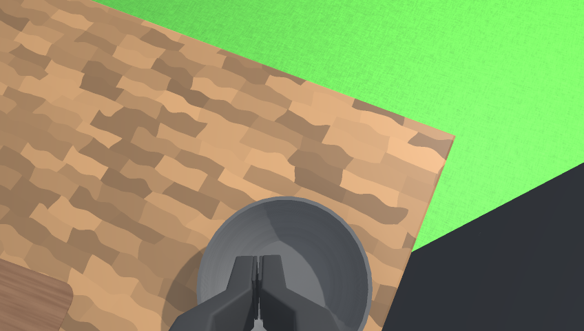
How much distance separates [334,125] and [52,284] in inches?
11.13

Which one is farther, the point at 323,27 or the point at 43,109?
the point at 323,27

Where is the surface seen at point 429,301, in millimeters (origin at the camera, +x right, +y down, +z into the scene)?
(212, 209, 555)

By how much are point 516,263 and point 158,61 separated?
0.403 metres

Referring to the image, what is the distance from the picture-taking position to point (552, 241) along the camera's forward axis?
28.8cm

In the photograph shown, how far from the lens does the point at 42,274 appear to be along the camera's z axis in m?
0.312

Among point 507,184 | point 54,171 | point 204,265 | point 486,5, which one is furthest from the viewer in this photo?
point 486,5

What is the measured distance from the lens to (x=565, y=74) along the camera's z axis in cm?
127.6

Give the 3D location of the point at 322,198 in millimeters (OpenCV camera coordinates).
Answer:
(27, 29, 314)

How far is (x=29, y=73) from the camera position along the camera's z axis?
39.1 centimetres

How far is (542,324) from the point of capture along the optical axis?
255 mm

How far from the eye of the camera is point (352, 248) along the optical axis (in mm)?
273

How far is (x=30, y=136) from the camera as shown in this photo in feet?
1.190

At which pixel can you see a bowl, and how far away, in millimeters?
(304,251), 296 millimeters

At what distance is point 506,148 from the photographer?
1203mm

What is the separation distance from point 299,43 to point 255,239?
125.2 centimetres

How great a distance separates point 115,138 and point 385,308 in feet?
0.955
